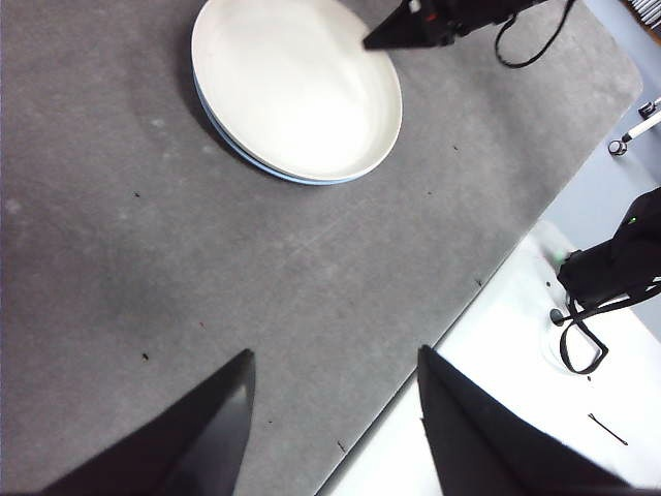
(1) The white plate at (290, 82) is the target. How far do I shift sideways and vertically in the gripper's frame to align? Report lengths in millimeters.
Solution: 48 millimeters to the left; 63 millimeters up
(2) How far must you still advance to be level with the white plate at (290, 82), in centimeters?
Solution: 38.6 centimeters
